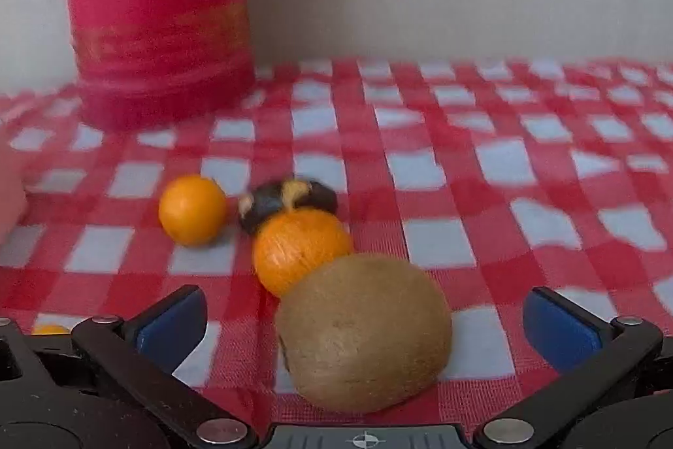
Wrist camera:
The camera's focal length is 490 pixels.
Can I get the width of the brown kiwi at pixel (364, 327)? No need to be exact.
0.05 meters.
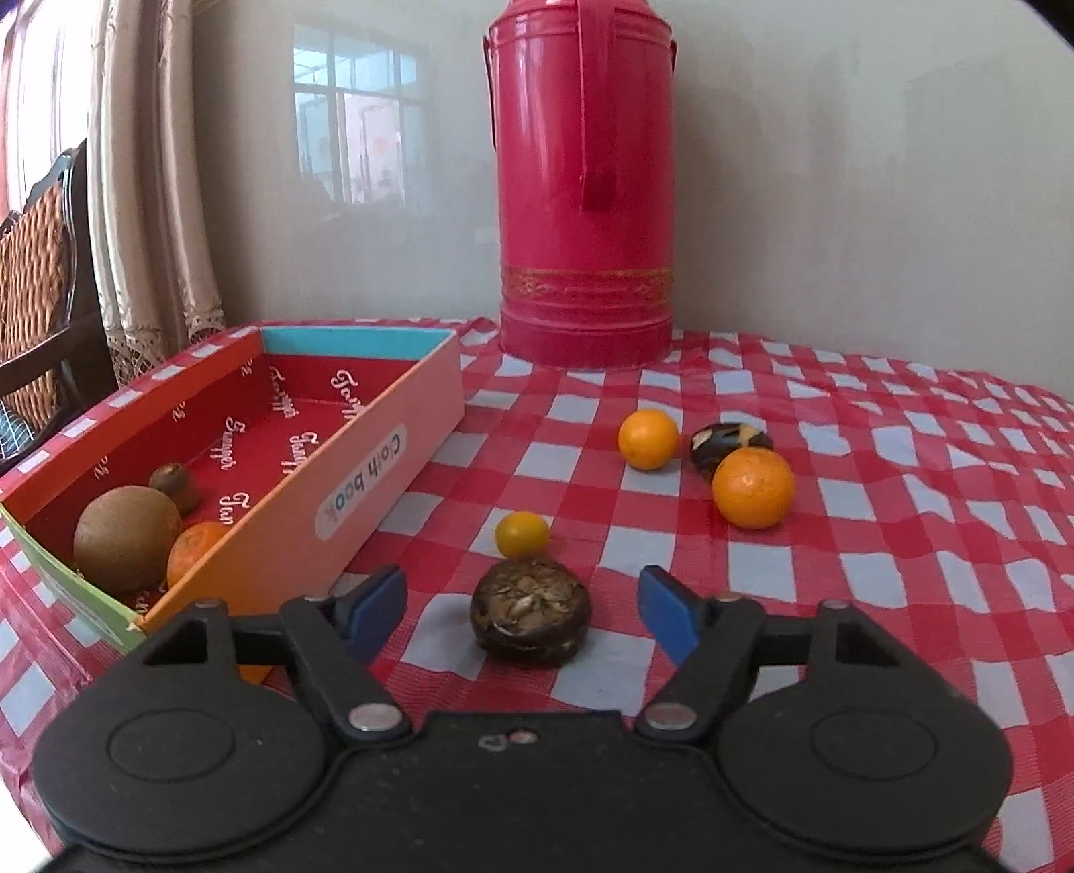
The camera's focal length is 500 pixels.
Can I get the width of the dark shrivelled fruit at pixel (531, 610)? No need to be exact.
0.04 meters.
